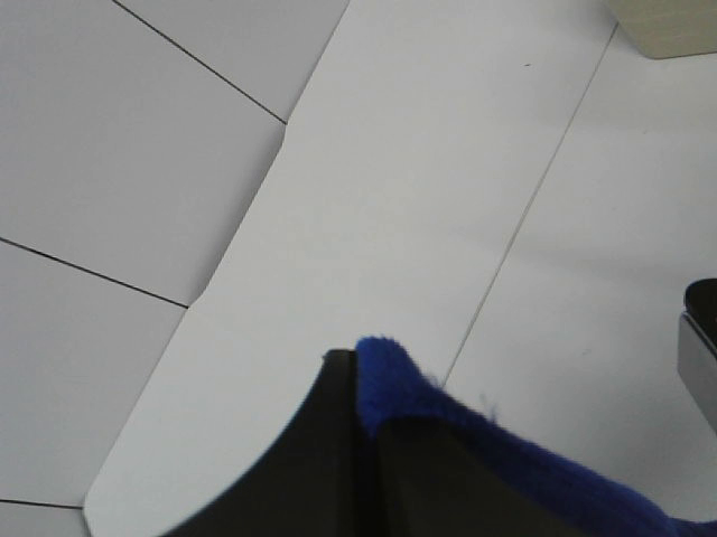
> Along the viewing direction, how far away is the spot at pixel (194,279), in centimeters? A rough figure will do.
109 cm
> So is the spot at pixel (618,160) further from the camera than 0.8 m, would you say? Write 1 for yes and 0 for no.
0
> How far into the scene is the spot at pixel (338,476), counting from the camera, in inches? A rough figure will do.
3 in
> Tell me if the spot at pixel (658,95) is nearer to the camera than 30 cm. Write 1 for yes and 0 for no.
0
